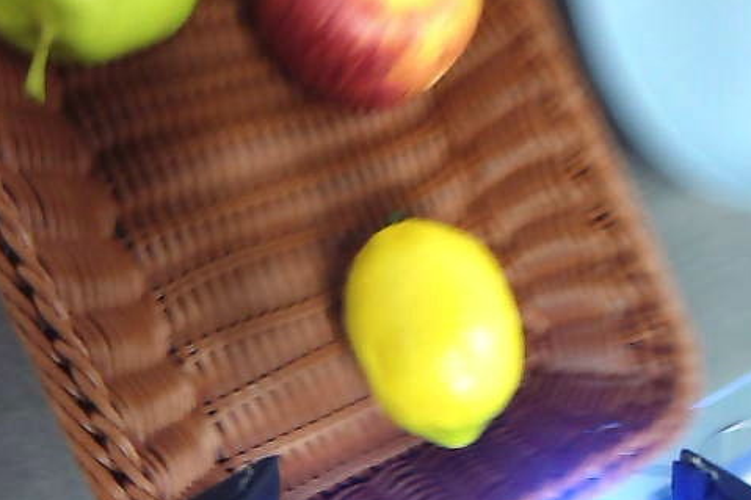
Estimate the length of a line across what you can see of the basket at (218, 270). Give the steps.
True size ≈ 20.0 cm
Edge pixels: (44, 387), (615, 150)
Apparent size = √((615 - 44)² + (387 - 150)²) = 618 px
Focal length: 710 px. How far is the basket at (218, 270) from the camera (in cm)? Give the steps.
Depth = focal length · true size / apparent size = 710 · 20.0 / 618 = 23.0 cm
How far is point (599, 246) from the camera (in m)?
0.27
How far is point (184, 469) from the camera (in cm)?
21.8
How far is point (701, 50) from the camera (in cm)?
36.7
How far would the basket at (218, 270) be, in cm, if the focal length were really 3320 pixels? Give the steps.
Depth = focal length · true size / apparent size = 3320 · 20.0 / 618 = 107.4 cm
